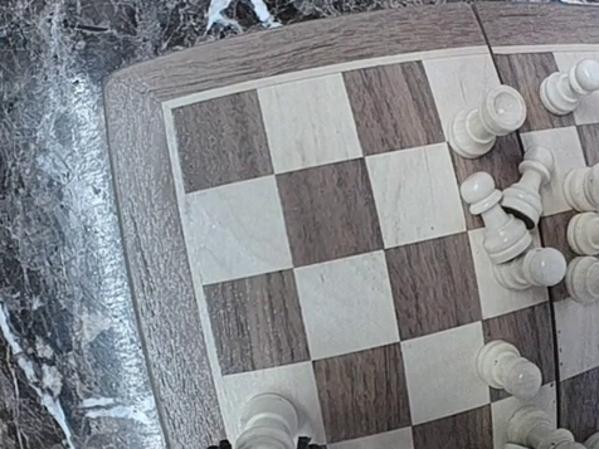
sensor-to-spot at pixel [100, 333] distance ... 15.8 cm
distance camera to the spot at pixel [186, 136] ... 13.9 cm
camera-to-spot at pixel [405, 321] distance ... 13.5 cm
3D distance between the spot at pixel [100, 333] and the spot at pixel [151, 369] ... 3.9 cm
